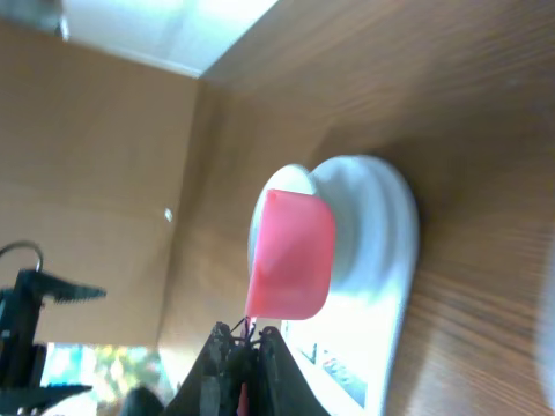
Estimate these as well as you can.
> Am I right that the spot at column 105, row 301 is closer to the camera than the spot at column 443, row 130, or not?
No
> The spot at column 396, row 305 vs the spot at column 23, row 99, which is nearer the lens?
The spot at column 396, row 305
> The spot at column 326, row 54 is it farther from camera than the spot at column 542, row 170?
Yes
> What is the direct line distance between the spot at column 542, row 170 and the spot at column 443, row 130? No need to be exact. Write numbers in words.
Eight centimetres
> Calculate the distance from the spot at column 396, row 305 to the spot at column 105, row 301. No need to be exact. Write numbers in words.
Ninety-six centimetres
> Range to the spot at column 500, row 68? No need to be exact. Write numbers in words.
Twenty-six centimetres
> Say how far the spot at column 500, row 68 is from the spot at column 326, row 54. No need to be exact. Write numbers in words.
Twenty-five centimetres
